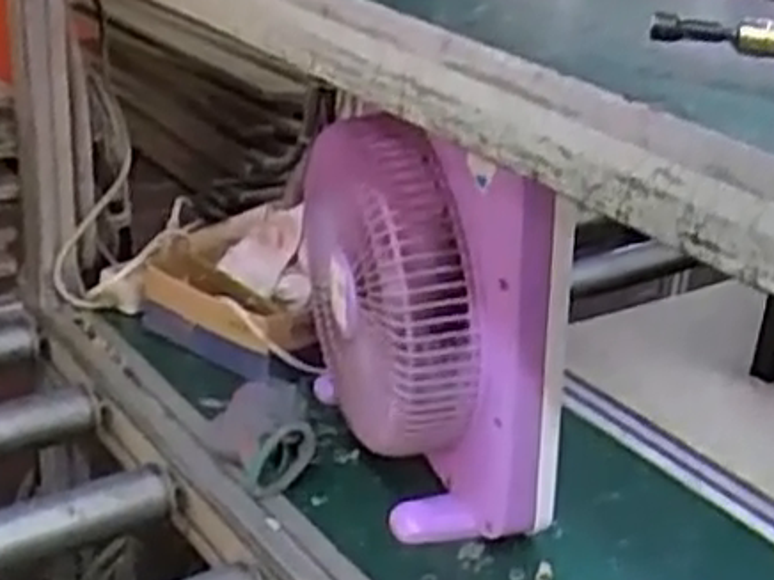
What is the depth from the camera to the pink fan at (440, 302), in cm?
87.5
